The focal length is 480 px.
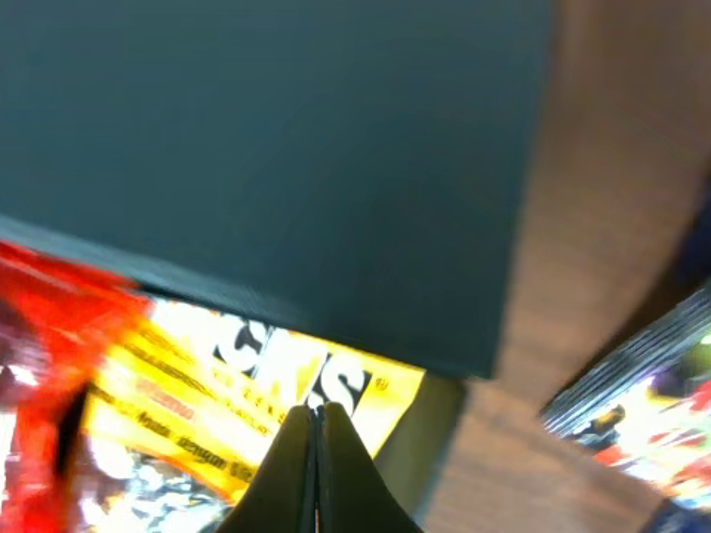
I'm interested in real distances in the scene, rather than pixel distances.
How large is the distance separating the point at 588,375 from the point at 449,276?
0.116m

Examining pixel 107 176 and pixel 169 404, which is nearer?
pixel 107 176

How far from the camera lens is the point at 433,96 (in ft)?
0.377

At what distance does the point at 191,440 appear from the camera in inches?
5.84

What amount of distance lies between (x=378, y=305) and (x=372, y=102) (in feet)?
0.153

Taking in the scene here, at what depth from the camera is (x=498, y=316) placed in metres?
0.104

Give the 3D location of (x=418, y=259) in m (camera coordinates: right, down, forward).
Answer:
(0.013, -0.001, 0.103)

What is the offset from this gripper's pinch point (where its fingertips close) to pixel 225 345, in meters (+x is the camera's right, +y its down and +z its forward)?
(-0.032, -0.009, 0.055)

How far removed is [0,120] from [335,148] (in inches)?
2.73

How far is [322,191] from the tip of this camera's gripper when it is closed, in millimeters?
51

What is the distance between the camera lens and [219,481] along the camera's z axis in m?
0.150

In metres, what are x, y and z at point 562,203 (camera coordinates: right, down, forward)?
(0.073, -0.023, 0.179)

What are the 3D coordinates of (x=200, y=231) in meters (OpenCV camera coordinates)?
(-0.031, -0.007, 0.094)

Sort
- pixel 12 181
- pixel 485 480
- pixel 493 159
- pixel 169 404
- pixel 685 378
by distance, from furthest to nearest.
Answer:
pixel 485 480, pixel 685 378, pixel 169 404, pixel 493 159, pixel 12 181

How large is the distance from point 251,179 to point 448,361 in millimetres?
55

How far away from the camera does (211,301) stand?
94 millimetres

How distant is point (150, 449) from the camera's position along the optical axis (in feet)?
0.480

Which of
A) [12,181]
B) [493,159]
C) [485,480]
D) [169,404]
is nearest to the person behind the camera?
[12,181]

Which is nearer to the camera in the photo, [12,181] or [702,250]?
[12,181]

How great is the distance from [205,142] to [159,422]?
94mm

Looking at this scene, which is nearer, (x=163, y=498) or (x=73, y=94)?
(x=73, y=94)

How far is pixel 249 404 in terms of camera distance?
6.03 inches

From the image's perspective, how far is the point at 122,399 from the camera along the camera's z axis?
0.144m

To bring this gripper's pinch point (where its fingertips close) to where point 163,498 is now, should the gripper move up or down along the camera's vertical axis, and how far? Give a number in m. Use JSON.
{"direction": "down", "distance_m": 0.040}

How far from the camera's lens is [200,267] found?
0.093 m

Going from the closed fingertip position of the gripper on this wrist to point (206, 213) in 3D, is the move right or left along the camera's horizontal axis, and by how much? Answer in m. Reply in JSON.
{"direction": "left", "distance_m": 0.021}
